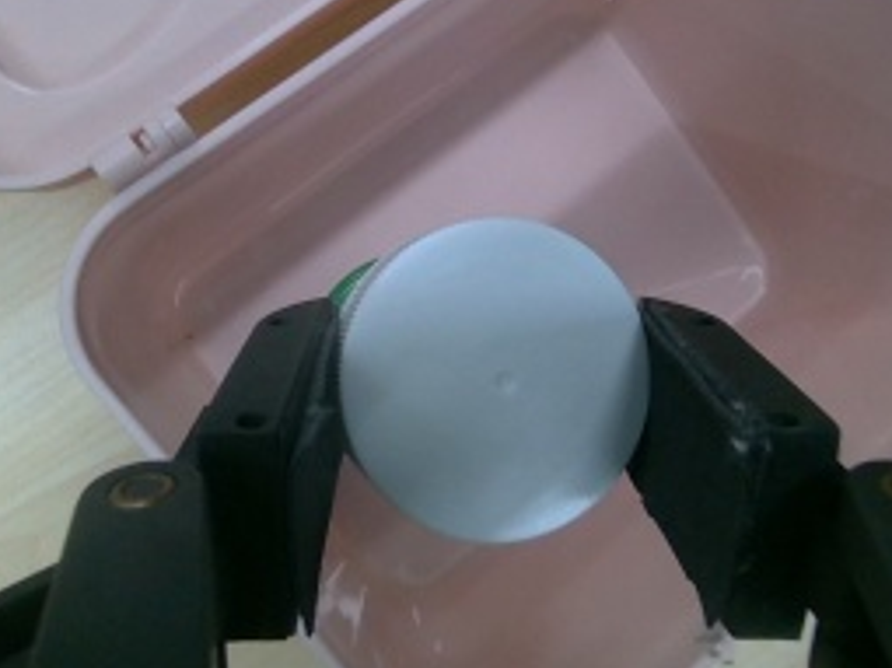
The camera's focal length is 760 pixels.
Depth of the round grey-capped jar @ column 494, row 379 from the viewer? 0.093 m.
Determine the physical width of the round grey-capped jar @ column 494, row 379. 0.038 m.
